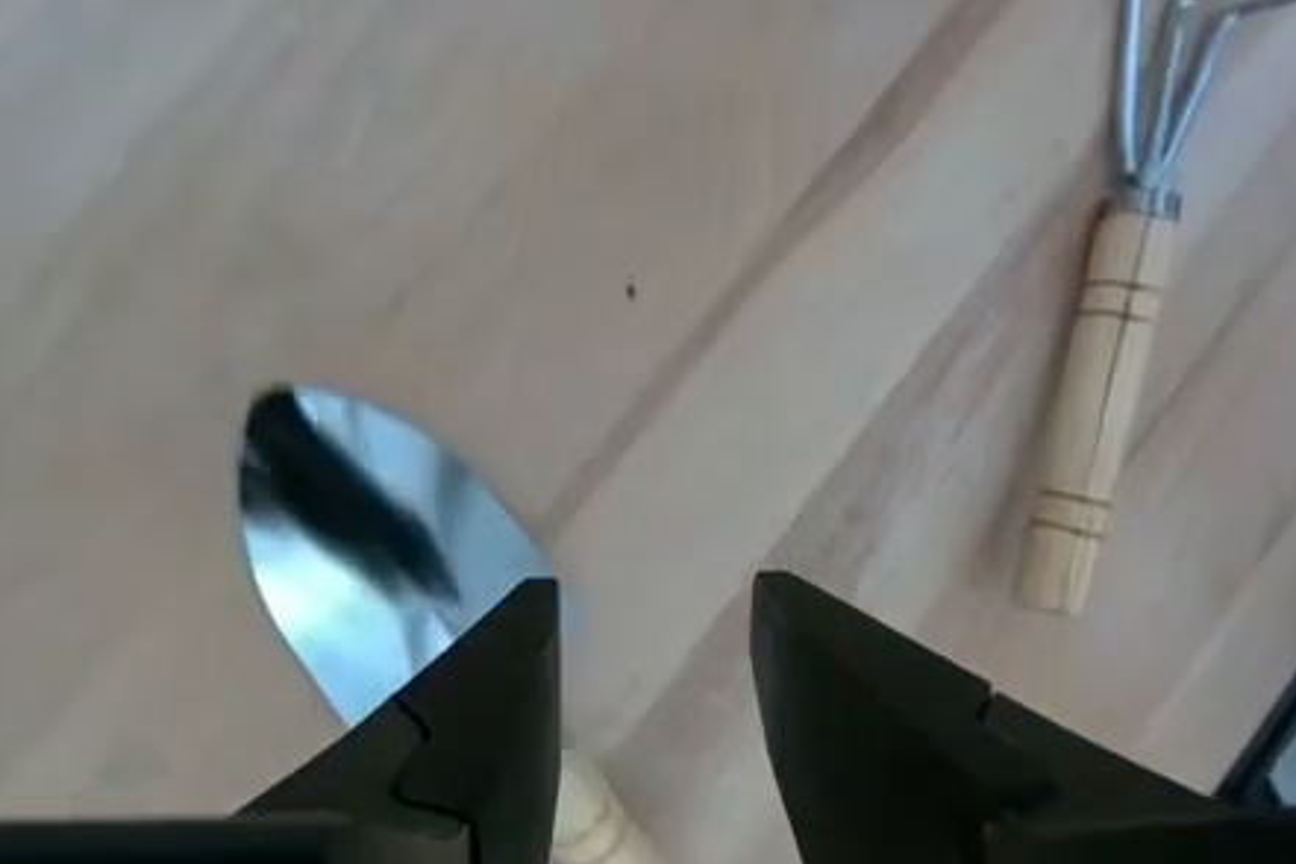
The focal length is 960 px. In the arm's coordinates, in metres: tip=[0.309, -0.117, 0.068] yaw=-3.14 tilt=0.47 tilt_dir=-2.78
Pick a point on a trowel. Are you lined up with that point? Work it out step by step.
Trowel: pixel (362, 536)
Spot straight below the gripper: (432, 471)
Gap right in the picture ≈ -0.014 m
Gap up in the picture ≈ -0.011 m
Picture right, in the arm's axes = (cos(yaw), sin(yaw)) = (cos(-3.14), sin(-3.14)) = (-1.000, -0.002)
Picture up, in the arm's axes = (-sin(yaw), cos(yaw)) = (0.002, -1.000)
Move = gap right × picture right + gap up × picture up = -0.014 × (-1.000, -0.002) + (-0.011) × (0.002, -1.000) = (0.014, 0.011) m
New position = tip + move = (0.309, -0.117) + (0.014, 0.011) = (0.323, -0.106) m
Distance to move = √(0.014² + 0.011²) = 0.018 m
Lined up (within 0.02 m)? 0.018 < 0.02, so yes
